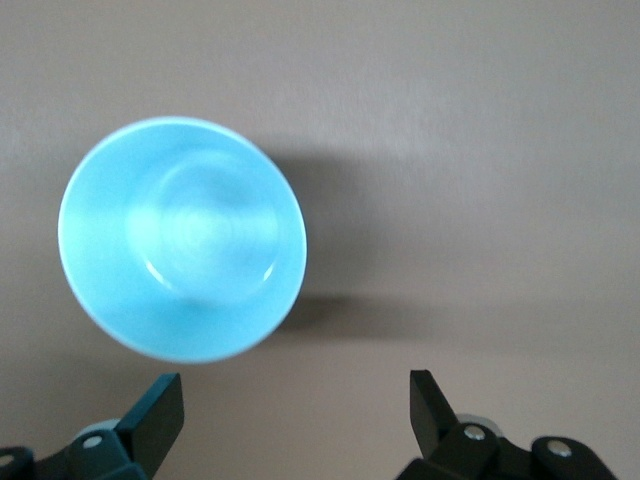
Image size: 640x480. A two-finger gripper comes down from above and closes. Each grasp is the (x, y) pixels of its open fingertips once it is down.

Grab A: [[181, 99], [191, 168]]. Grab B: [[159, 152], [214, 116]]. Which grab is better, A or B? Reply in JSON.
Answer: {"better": "A", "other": "finger_hits_object"}

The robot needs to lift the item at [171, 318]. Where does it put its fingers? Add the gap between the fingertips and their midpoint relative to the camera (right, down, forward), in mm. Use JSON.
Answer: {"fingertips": [[125, 120], [162, 176]], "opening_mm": 35, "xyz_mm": [-98, -51, 210]}

